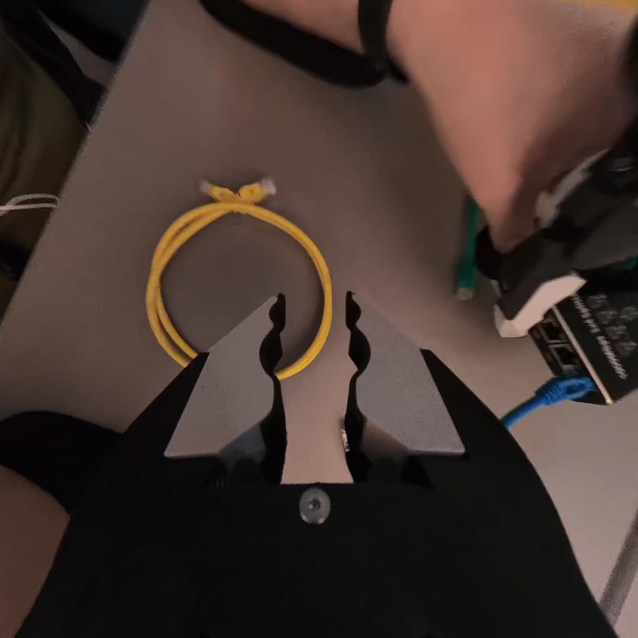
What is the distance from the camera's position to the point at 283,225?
0.699 ft

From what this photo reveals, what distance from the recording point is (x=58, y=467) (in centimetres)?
20.0

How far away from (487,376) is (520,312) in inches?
4.16

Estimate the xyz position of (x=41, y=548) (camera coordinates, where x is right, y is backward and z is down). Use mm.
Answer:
(-197, -190, 163)

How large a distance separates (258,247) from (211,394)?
6.74 inches

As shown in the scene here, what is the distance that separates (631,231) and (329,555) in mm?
147

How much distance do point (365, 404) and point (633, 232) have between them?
0.403 feet

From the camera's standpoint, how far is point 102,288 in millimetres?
219

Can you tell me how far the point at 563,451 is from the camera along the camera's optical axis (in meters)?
0.24

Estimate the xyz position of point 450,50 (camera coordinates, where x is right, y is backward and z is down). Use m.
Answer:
(0.052, -0.106, -0.107)

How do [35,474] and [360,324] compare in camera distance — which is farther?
[35,474]

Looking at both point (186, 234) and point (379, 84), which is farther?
point (379, 84)

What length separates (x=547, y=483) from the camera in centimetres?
24.3

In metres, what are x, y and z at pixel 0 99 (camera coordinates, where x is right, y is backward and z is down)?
(-0.273, -0.230, -0.189)

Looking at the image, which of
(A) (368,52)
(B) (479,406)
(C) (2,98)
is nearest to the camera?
(B) (479,406)

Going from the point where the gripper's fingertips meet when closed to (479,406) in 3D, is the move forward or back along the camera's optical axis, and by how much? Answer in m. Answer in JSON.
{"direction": "back", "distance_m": 0.079}

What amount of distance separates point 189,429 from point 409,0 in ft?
0.57

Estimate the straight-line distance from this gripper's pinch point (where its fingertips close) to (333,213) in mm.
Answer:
111

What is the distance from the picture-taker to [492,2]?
0.314 feet

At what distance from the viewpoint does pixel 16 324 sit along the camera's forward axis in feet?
0.71

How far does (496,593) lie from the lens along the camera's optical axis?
4.0 centimetres

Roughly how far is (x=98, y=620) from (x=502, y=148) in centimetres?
17.5

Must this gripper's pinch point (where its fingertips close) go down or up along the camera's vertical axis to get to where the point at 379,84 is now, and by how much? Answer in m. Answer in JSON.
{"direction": "up", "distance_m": 0.192}

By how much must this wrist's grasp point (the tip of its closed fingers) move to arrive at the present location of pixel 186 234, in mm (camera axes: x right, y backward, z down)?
(-103, -58, -55)

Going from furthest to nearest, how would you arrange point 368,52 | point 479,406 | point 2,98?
point 2,98
point 368,52
point 479,406

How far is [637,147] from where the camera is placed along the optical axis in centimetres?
8.0

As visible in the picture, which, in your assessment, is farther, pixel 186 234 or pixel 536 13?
pixel 186 234
